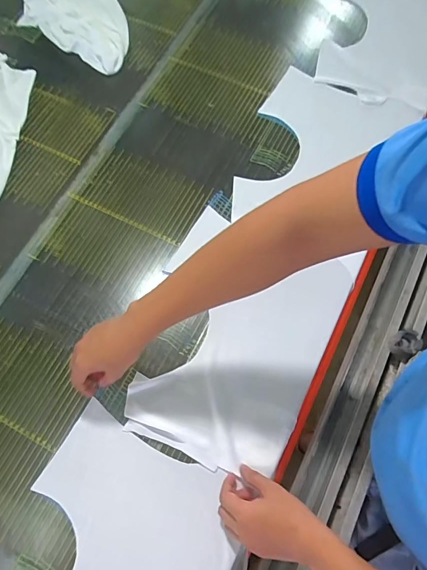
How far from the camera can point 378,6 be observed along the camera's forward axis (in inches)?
36.68

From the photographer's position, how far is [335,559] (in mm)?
390

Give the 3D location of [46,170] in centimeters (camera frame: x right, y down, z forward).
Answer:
(-33.1, -22.3, 74.0)

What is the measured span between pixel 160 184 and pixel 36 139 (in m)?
0.278

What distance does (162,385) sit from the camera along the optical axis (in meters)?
0.568

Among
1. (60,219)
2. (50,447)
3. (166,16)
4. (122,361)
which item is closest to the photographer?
(122,361)

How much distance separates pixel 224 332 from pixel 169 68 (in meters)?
0.596

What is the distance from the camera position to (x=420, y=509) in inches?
12.38

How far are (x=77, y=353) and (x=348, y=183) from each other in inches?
14.87

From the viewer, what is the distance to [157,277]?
65.7 cm

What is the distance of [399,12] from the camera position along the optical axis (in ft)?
3.099

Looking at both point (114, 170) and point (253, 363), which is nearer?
point (253, 363)

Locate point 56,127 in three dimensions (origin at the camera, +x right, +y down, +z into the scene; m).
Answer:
(-0.326, -0.322, 0.785)

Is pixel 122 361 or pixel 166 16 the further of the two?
pixel 166 16

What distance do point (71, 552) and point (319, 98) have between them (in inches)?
36.74

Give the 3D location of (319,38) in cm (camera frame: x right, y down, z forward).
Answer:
(22.8, -53.6, 89.7)

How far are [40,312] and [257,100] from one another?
1.996ft

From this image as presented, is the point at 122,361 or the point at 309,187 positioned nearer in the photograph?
the point at 309,187

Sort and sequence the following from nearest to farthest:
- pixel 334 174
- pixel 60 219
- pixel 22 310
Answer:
pixel 334 174, pixel 22 310, pixel 60 219

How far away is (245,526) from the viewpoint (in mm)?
443

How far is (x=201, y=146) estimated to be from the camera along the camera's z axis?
2.511ft

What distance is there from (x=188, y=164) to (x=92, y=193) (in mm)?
192

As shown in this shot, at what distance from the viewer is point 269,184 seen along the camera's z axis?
2.417ft
